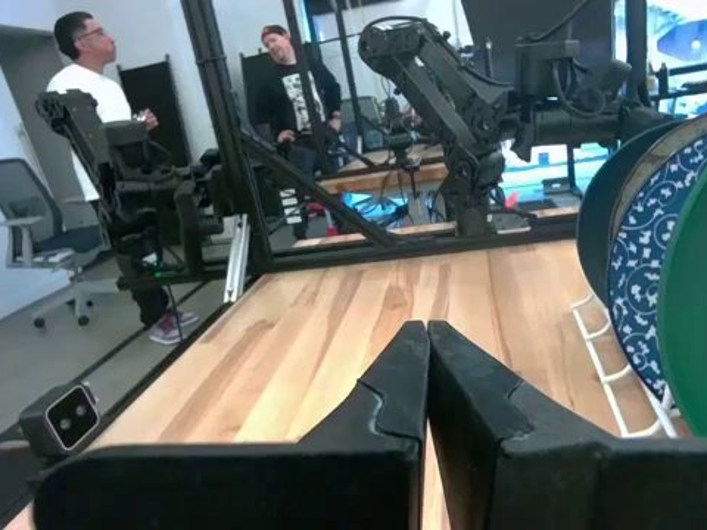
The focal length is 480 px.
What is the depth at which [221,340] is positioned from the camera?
61.1 cm

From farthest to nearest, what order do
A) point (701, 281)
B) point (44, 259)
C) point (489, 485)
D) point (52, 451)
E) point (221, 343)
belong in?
point (44, 259) → point (221, 343) → point (52, 451) → point (701, 281) → point (489, 485)

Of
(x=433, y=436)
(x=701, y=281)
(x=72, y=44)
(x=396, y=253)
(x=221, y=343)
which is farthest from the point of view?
(x=72, y=44)

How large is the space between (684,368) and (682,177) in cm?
13.2

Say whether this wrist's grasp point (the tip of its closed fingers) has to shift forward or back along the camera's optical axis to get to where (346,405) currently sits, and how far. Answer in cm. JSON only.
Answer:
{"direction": "back", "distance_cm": 3.8}

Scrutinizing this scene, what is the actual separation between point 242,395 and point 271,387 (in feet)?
0.093

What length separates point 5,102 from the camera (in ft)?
12.335

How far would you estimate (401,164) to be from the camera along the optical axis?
6.976ft

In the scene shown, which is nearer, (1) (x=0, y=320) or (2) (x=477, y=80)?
(2) (x=477, y=80)

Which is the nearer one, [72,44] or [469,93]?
[469,93]

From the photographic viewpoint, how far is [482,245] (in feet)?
2.441

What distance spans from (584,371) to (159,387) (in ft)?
1.392

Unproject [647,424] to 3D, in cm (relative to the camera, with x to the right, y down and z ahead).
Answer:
(20.9, 11.4, 32.3)

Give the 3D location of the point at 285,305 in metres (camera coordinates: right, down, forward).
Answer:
(-0.094, 0.056, 0.685)

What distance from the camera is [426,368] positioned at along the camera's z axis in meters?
0.081

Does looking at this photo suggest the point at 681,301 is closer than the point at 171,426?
Yes

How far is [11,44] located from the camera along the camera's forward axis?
12.626ft

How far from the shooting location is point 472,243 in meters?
0.746

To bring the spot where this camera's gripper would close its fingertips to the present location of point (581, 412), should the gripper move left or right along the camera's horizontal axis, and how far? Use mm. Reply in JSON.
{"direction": "right", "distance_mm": 152}

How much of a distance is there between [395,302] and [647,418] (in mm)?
337

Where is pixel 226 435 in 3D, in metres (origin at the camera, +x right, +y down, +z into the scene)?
(-0.108, 0.145, 0.422)

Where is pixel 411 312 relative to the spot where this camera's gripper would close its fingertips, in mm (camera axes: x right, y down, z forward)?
(51, 40, 472)

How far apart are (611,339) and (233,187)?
1.968 ft

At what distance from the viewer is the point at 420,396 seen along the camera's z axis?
71mm

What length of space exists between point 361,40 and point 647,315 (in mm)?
613

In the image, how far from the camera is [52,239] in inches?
125.74

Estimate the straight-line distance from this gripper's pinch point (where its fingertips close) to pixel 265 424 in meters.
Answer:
0.351
